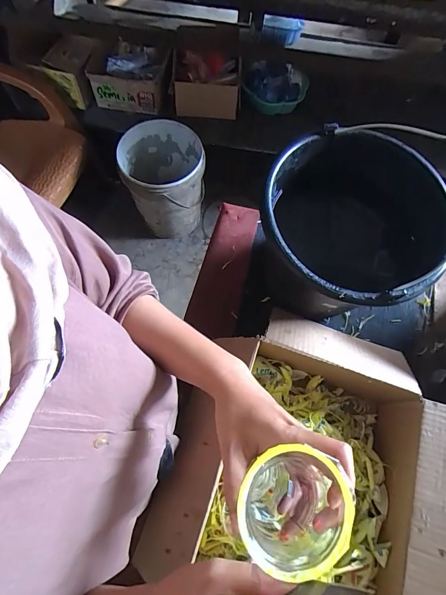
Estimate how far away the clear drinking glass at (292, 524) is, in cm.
24.8
